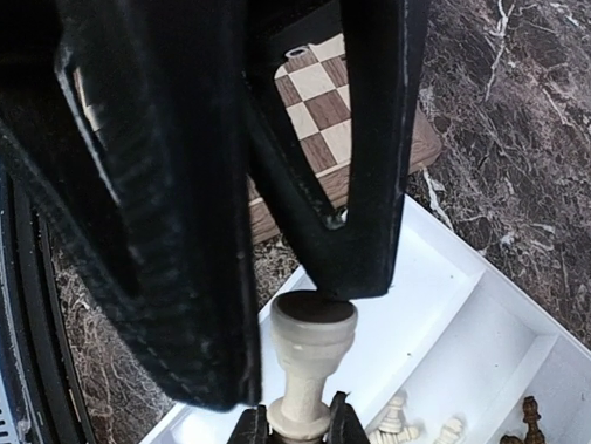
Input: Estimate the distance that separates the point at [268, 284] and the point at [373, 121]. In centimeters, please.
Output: The distance is about 24.9 centimeters.
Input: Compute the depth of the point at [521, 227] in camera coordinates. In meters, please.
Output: About 0.303 meters.
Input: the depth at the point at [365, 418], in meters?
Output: Estimated at 0.262 meters.
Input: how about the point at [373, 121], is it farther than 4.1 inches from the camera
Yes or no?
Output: No.
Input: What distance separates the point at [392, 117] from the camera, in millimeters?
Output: I'd estimate 61 millimeters.
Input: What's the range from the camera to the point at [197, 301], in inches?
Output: Maybe 1.7 inches.
